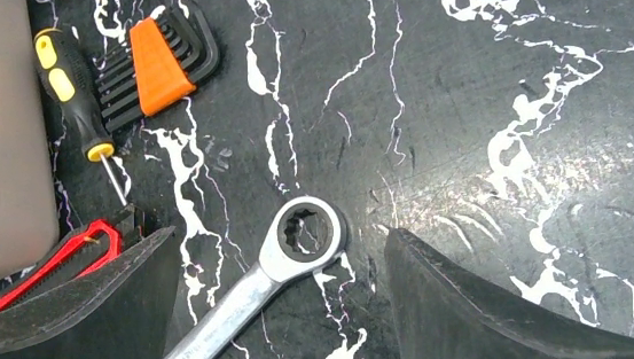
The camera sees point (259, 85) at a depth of twenty-five centimetres.
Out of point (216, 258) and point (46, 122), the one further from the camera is point (46, 122).
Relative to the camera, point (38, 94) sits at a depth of twenty-eight centimetres.
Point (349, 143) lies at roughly twenty-three centimetres from the camera.
